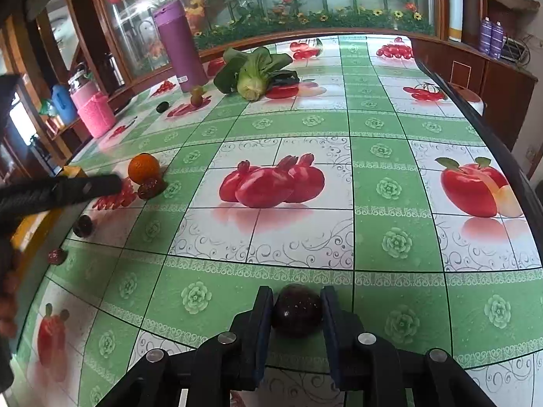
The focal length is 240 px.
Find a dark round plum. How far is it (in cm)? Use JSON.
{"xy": [297, 310], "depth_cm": 10.7}
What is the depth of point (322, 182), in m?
0.181
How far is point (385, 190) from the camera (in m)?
0.167
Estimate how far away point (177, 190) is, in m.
0.205
